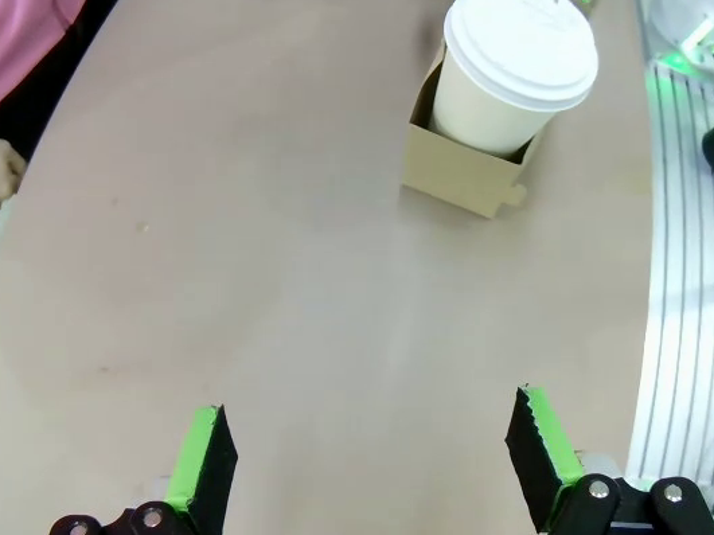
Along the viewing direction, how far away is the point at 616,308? 36.9 cm
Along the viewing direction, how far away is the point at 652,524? 7.8 cm
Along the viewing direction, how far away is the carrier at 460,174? 34.7 cm
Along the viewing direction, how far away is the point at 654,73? 62.6 cm
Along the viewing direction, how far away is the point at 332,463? 34.3 cm
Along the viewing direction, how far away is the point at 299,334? 37.2 cm
